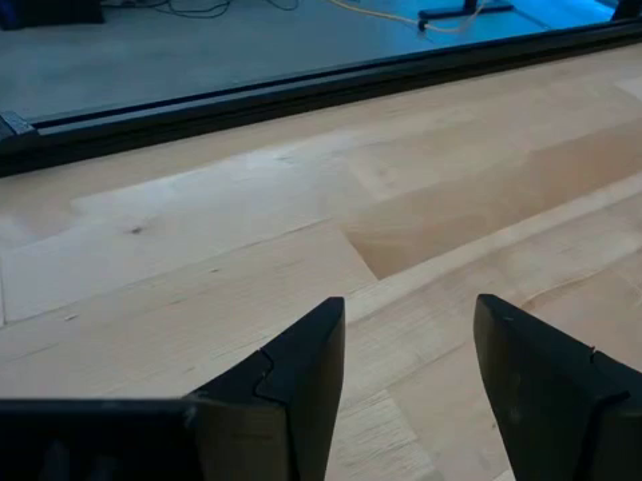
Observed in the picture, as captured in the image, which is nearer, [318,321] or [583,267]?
[318,321]

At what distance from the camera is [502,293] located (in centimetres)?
20.0

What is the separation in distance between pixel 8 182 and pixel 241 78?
179.8 cm

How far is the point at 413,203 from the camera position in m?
0.24

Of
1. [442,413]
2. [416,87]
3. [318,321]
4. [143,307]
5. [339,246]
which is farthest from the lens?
[416,87]

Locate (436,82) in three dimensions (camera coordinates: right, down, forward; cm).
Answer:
(9.3, -12.7, 34.0)

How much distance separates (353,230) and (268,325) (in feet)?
0.23

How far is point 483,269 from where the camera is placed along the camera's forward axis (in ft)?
0.69

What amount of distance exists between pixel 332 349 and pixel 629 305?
189mm

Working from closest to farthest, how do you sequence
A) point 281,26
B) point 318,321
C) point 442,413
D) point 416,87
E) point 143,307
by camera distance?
1. point 318,321
2. point 442,413
3. point 143,307
4. point 416,87
5. point 281,26

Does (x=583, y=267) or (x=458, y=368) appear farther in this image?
(x=583, y=267)

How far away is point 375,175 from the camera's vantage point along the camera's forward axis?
25.4cm

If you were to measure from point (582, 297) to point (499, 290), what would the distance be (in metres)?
0.04

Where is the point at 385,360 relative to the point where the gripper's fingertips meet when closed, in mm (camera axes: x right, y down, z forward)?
(6, 28, 65)

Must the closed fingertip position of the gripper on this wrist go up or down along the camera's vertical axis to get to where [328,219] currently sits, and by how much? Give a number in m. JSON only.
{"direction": "up", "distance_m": 0.031}

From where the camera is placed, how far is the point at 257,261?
20.4 cm

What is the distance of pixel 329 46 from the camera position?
7.190 feet

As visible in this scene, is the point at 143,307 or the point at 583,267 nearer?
the point at 143,307

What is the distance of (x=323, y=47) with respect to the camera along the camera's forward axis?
85.48 inches

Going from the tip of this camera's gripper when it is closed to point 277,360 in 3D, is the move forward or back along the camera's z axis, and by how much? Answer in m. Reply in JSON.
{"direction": "back", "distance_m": 0.035}

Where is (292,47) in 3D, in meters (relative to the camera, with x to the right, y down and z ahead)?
(-0.136, -0.941, 2.134)

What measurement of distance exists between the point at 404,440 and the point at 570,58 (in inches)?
16.54

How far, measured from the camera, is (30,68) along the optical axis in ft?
5.97

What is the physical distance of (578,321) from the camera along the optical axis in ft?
0.62

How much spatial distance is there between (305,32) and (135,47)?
2.688 ft

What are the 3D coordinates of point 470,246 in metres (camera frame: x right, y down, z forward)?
(0.078, 0.003, 0.220)

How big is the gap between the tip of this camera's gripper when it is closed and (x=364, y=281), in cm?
9.2
